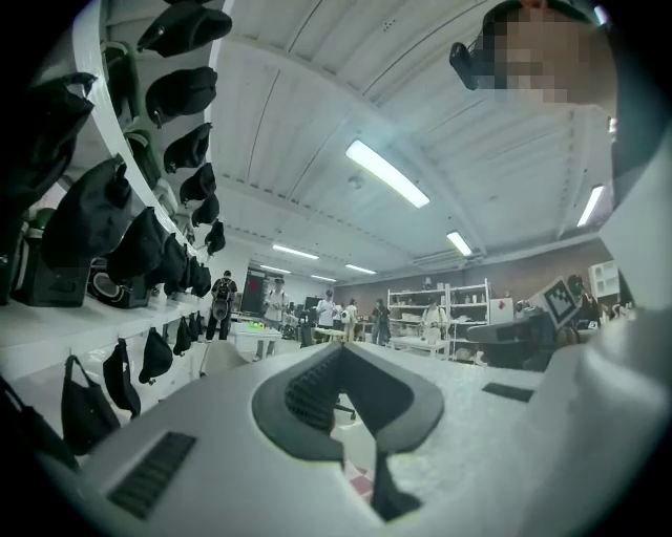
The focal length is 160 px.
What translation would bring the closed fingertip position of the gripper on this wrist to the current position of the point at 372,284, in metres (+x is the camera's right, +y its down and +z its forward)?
(1.195, 0.629, 5.401)

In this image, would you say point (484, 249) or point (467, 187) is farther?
point (484, 249)

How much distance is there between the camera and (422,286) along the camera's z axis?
14.570 feet

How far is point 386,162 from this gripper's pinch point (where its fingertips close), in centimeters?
162.0

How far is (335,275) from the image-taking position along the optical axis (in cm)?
528.1

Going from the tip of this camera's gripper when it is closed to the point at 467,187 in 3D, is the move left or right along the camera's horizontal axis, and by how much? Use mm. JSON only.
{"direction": "right", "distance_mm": 1793}

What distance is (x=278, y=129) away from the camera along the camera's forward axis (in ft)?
4.372

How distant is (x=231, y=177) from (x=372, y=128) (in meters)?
2.138

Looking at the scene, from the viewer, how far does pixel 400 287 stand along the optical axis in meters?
4.945

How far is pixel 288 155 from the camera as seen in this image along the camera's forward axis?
169.2 centimetres

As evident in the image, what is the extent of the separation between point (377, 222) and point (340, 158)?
1579 millimetres

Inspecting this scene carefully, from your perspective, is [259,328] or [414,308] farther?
[414,308]

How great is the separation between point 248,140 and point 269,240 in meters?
2.982

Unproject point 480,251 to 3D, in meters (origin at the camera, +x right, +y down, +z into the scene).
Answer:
(3.517, -0.356, 3.147)

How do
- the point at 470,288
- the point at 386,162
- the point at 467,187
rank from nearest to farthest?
the point at 386,162, the point at 467,187, the point at 470,288

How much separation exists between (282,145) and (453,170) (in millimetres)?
2081

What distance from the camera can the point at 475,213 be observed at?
217.8 cm

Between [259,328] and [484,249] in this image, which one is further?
[484,249]

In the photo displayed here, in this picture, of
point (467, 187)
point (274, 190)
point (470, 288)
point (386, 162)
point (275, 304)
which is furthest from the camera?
point (470, 288)

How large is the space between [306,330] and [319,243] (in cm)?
303.8

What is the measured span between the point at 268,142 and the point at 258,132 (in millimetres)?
158

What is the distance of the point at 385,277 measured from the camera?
5.221 meters

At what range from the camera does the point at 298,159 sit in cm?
175.5

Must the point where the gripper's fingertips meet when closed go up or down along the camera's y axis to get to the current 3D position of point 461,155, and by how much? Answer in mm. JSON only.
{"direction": "up", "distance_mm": 1303}

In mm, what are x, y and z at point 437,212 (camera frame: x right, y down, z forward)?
(1703, -917, 2397)

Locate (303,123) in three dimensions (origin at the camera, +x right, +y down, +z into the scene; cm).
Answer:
(-34.8, -145.1, 127.2)

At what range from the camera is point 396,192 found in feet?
7.022
